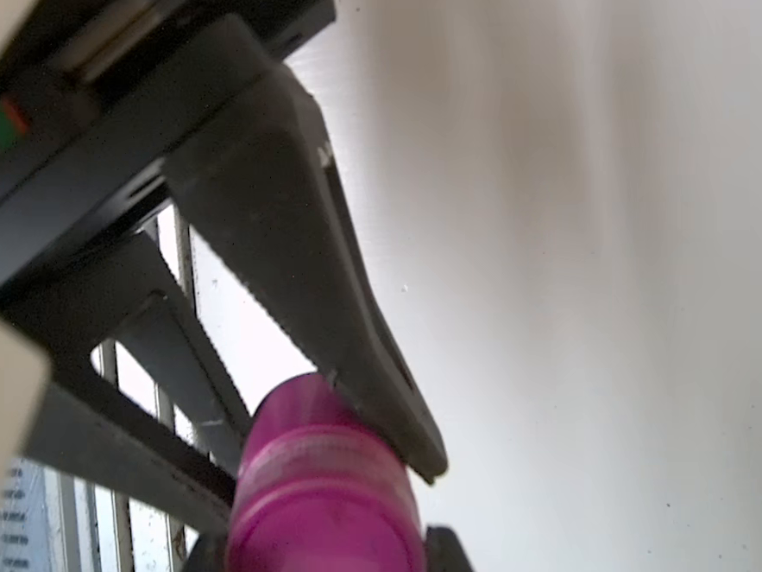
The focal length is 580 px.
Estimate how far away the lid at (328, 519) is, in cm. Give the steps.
Real size ≈ 3.0 cm
Edges: (230, 519), (420, 519)
Apparent size = 420 - 230 = 190 px
Depth = focal length · real size / apparent size = 580 · 3.0 / 190 = 9.2 cm
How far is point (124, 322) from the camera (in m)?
0.134
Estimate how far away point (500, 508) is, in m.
0.235
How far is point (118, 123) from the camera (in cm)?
8.3
